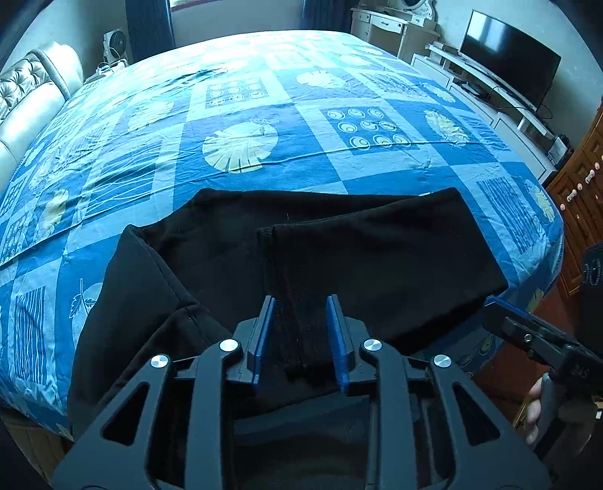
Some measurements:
The nearer to the camera, of the point at x=393, y=337 and the point at x=143, y=117, is the point at x=393, y=337.
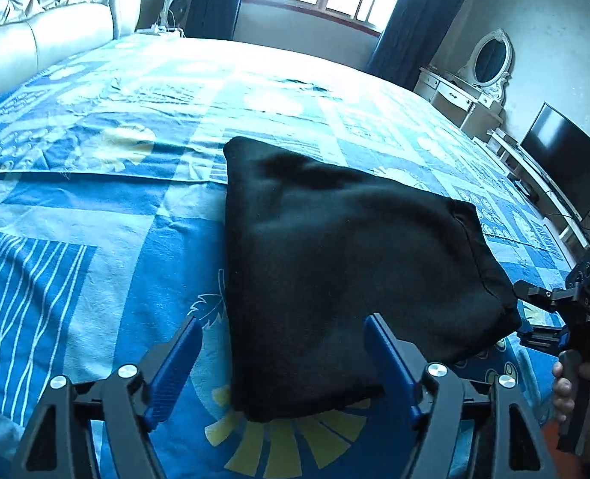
The nearer to the camera, of the point at x=159, y=105 and the point at x=245, y=147, is the point at x=245, y=147.
